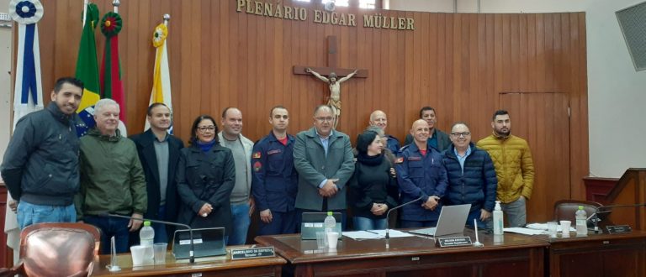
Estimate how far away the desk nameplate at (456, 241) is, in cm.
287.7
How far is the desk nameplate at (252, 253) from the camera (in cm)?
252.0
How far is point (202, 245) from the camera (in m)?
2.533
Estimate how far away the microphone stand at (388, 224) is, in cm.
307.6
